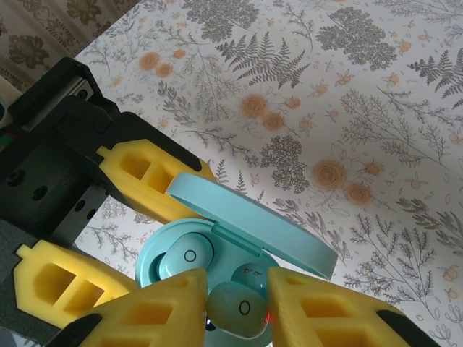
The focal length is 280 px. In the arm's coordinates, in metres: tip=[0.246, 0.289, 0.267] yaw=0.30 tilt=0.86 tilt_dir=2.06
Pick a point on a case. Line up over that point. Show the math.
Case: pixel (148, 253)
Where the gripper would land: (237, 280)
Error right in the picture: about -0.032 m
Error up in the picture: about 0.010 m
Picture right, in the arm's axes = (cos(yaw), sin(yaw)) = (cos(0.30), sin(0.30)) = (0.955, 0.296)
Picture up, in the arm's axes = (-sin(yaw), cos(yaw)) = (-0.296, 0.955)
Move = error right * picture right + error up * picture up = -0.032 * (0.955, 0.296) + 0.010 * (-0.296, 0.955) = (-0.034, 0.000) m
Target = tip + move = (0.246, 0.289) + (-0.034, 0.000) = (0.212, 0.289) m
Length of the move = sqrt((-0.034)^2 + 0.000^2) = 0.034 m
Lined up already (within 0.02 m)? 0.034 >= 0.02, so no
